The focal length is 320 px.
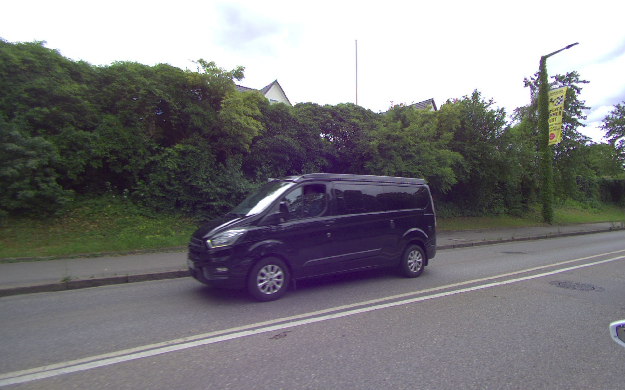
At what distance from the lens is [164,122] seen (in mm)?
12191

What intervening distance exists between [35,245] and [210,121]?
617 cm

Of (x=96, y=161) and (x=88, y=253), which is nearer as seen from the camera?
(x=88, y=253)

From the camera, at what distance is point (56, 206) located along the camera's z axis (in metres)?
9.16

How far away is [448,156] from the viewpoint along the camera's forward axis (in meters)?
15.5

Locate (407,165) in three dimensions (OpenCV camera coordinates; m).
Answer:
(4.11, -1.38, 14.31)

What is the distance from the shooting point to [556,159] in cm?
2196

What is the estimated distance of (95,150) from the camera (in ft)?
31.2

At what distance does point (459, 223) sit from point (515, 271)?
10.3 metres

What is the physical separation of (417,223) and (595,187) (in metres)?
43.7

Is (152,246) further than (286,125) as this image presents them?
No

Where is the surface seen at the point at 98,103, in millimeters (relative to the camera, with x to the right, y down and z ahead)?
(-7029, -2942, 10410)

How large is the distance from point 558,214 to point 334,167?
66.0 feet

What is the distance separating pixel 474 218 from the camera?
1887cm

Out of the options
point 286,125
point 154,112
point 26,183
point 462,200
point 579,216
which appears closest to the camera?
point 26,183

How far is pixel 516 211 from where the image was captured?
22.3m

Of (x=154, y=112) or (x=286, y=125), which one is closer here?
(x=154, y=112)

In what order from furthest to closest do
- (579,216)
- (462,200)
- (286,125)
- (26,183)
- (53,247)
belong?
(579,216) > (462,200) > (286,125) > (26,183) > (53,247)

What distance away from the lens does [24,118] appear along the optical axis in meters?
9.10

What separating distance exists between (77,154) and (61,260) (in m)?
3.67

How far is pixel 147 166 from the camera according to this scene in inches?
465

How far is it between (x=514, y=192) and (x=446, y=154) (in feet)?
32.8

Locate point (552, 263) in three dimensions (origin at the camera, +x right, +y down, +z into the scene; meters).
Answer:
(5.74, 1.55, 7.75)
